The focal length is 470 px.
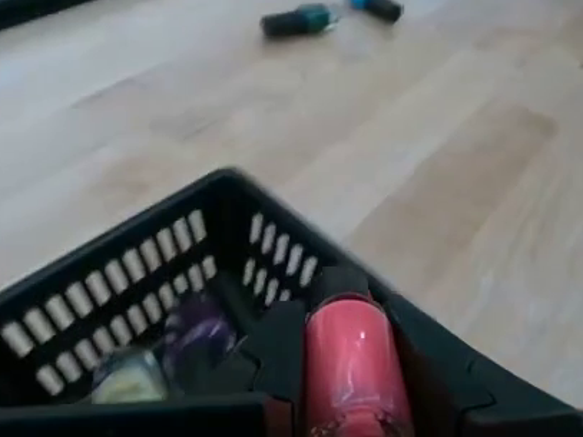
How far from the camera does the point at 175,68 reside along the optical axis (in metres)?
0.321

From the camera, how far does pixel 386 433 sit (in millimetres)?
67

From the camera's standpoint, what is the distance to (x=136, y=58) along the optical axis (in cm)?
32.7

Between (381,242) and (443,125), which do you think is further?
(443,125)

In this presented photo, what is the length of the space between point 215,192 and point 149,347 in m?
0.063

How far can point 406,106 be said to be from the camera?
1.002 ft

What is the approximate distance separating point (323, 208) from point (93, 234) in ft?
0.368

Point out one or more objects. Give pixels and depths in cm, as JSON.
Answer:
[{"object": "pink nail polish bottle", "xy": [350, 363], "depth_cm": 7.4}]

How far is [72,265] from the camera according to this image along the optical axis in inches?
5.64

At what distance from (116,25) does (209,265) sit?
0.832ft

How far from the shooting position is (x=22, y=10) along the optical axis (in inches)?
13.76

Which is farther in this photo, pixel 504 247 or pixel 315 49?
pixel 315 49

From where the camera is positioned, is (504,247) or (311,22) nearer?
(504,247)

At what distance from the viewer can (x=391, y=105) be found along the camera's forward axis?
0.306 m

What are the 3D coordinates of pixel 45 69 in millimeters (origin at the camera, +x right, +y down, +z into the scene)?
(-162, -98, 310)

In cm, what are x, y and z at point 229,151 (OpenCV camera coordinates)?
(-3.5, -3.8, 26.7)

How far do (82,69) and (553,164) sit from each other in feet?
1.005

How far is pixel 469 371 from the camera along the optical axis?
6.8 cm
